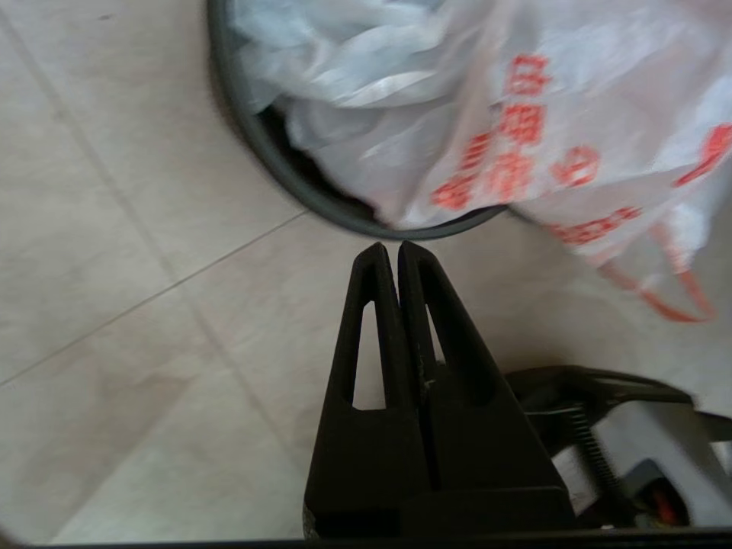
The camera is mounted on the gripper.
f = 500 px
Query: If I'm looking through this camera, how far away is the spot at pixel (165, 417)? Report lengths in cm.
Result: 57 cm
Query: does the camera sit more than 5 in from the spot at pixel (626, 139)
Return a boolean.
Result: true
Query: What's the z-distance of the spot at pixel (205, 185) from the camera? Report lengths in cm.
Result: 53 cm
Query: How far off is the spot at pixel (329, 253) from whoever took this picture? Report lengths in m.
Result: 0.60 m
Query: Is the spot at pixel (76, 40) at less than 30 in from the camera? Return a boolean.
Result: true
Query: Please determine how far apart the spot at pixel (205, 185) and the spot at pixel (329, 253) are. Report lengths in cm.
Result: 16 cm
